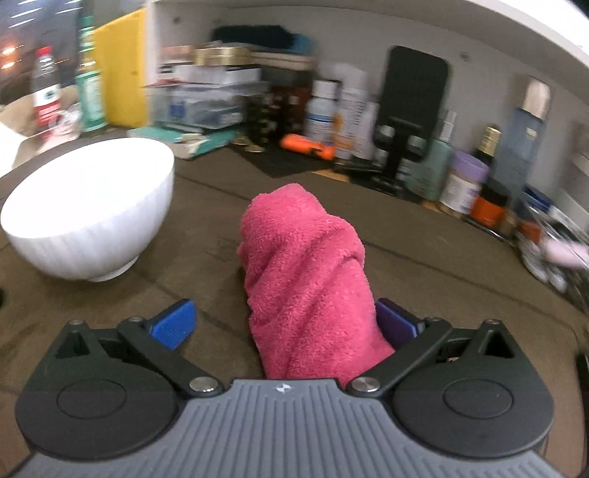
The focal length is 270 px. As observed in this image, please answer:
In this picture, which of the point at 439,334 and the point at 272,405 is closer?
the point at 272,405

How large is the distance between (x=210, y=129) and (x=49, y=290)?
0.26 metres

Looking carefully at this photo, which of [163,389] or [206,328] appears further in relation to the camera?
[206,328]

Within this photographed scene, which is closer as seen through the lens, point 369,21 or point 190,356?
point 190,356

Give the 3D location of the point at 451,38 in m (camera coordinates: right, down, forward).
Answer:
(0.234, -0.293, 0.259)

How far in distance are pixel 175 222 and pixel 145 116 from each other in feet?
0.94

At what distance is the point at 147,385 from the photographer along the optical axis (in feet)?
0.18

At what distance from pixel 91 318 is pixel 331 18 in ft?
1.55

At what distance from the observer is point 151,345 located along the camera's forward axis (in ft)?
0.24

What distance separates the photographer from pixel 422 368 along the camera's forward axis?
2.43 inches

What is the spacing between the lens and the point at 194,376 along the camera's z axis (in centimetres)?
6.1

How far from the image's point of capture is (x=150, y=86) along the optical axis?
335 millimetres

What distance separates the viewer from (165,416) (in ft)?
0.15

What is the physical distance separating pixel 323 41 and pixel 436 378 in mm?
454

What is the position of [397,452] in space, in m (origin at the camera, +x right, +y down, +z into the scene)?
(0.020, 0.038, 0.037)

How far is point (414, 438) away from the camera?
0.132 feet

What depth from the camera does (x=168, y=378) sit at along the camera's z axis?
60 millimetres

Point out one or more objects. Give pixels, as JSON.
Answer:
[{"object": "black phone stand", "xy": [408, 110]}, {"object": "bowl", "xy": [88, 210]}, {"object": "rolled pink towel", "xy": [305, 257]}]
